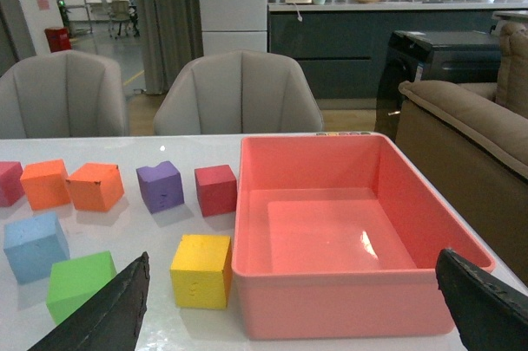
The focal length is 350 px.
Approach-axis distance from fingertips to the pink bin @ [338, 305], please.
~155mm
Say the move that gets the fingers lined up with the pink bin @ [338, 305].
77mm to the right; 201mm down
